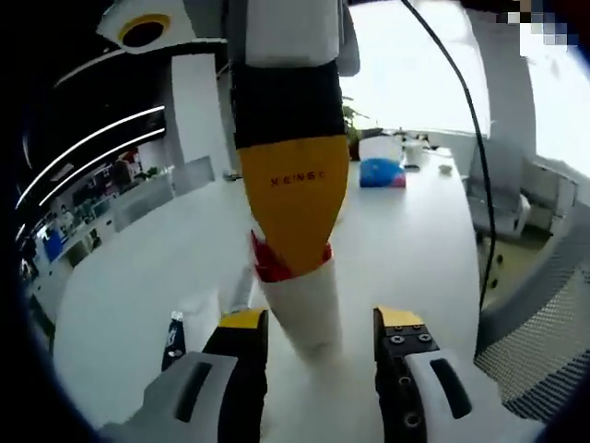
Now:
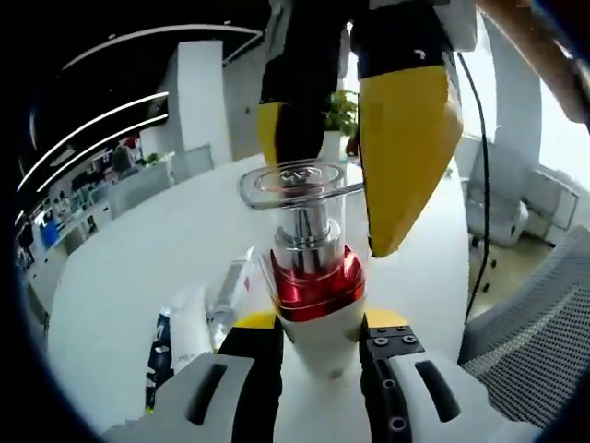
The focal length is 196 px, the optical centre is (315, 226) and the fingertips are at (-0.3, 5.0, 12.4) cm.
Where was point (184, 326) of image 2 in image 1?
[200, 328]
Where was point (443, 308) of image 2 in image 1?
[457, 300]
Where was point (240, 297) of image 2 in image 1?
[255, 297]
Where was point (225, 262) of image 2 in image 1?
[235, 266]
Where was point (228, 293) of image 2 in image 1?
[244, 293]
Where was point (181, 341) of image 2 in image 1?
[196, 344]
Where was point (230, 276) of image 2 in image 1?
[244, 278]
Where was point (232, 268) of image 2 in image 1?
[245, 270]
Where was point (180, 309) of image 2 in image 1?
[194, 313]
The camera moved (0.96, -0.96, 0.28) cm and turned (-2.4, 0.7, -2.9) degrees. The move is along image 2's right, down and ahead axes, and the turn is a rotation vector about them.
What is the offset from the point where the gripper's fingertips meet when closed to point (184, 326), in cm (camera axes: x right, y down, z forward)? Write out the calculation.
Match in image 1: (200, 328)
Lens distortion: too large to triangulate
Depth ≈ 15.3 cm
Right of the camera ≈ -13.8 cm
Down from the camera ≈ 10.5 cm
Offset = (right, down, depth) - fingertips = (-13.8, 10.5, 15.3) - (-0.3, 5.0, 12.4) = (-13.5, 5.5, 2.9) cm
Is that point where the fingertips would close? no
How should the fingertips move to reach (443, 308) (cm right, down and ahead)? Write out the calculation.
Match in image 1: (457, 300)
Lens distortion: too large to triangulate
Depth ≈ 17.3 cm
Right of the camera ≈ 14.6 cm
Down from the camera ≈ 9.3 cm
Offset = (right, down, depth) - fingertips = (14.6, 9.3, 17.3) - (-0.3, 5.0, 12.4) = (14.9, 4.3, 4.9) cm
Is that point where the fingertips would close? no
